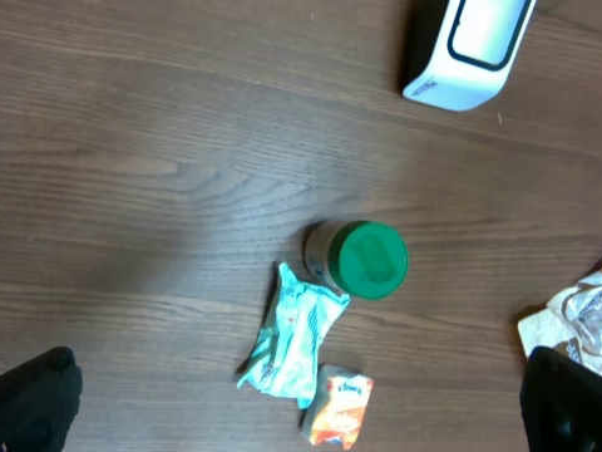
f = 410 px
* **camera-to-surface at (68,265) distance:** 0.342 meters.
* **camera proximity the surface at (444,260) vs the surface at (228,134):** The surface at (228,134).
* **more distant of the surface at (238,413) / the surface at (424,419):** The surface at (424,419).
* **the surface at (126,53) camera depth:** 0.353 meters.
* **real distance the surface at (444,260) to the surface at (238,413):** 0.276 meters.
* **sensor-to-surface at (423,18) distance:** 0.427 meters.
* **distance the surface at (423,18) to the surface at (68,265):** 0.421 meters.
